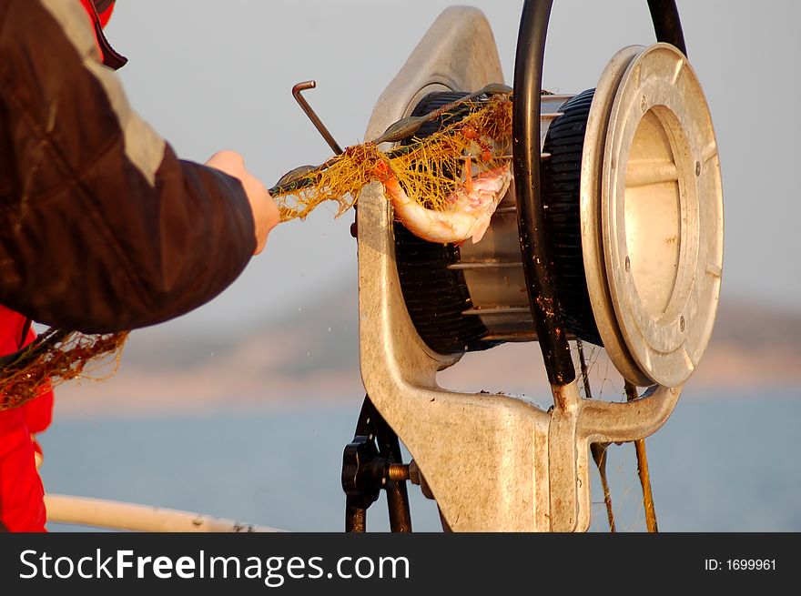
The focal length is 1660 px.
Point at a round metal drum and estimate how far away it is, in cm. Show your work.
Position in the image: (652, 216)
Edges: (646, 49), (657, 382)
Span in the image = sqrt((657 - 646)**2 + (382 - 49)**2) = 333 px
Physical span ~ 37.7 cm
Depth = focal length * physical span / span in the image = 1660 * 37.7 / 333 = 187.9 cm
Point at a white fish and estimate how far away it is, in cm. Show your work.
Position in the image: (459, 210)
Edges: (396, 217), (505, 193)
Span in the image = sqrt((505 - 396)**2 + (217 - 193)**2) = 112 px
Physical span ~ 11.7 cm
Depth = focal length * physical span / span in the image = 1660 * 11.7 / 112 = 173.4 cm
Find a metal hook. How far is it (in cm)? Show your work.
Position in the image: (313, 115)
Edges: (298, 83), (337, 154)
Span in the image = sqrt((337 - 298)**2 + (154 - 83)**2) = 81 px
Physical span ~ 8.6 cm
Depth = focal length * physical span / span in the image = 1660 * 8.6 / 81 = 176.2 cm
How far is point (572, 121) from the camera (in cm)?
178.0
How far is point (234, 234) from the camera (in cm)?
126.2
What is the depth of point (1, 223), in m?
1.184
